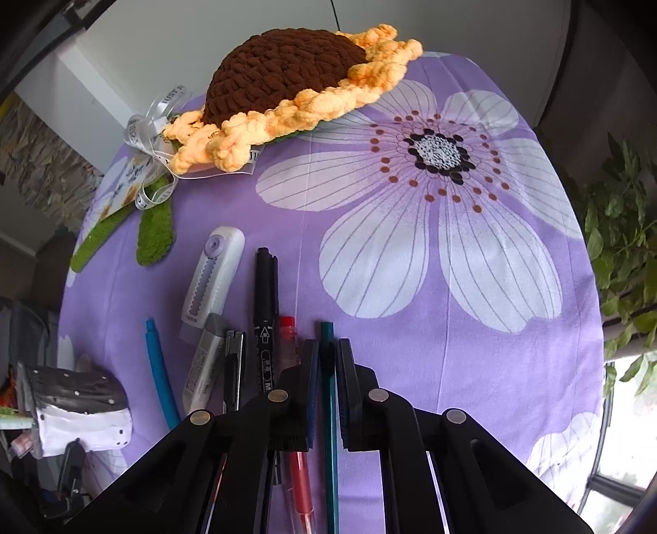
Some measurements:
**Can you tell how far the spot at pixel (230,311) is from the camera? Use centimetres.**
14.7 cm

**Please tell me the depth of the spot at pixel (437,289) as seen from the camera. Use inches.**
5.0 in

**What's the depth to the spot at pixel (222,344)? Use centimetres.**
13.1 cm

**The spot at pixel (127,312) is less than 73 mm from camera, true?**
no

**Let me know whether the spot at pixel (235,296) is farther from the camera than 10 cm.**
yes

